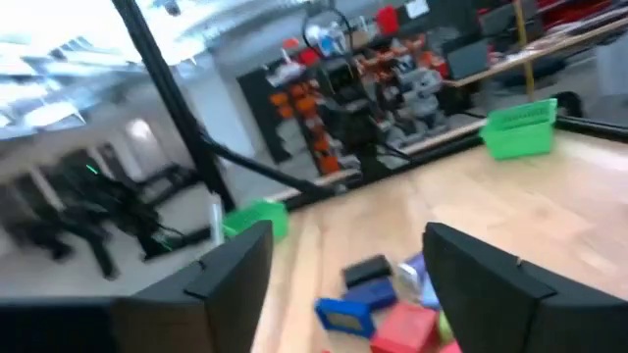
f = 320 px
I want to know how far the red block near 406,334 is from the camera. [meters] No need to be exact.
0.27 m

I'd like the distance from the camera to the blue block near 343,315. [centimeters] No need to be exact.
33 cm

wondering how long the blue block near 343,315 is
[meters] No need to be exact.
0.06 m

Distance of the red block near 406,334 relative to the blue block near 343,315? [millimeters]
73 mm

